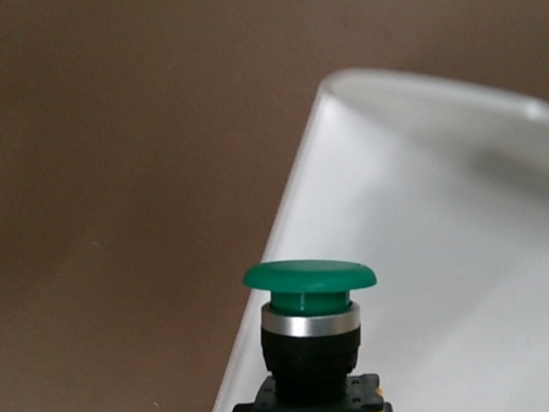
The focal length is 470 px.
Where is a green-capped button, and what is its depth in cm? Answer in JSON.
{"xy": [306, 287], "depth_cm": 12.2}
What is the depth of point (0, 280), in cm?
28.7
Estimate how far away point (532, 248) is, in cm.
22.1
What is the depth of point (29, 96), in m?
0.277
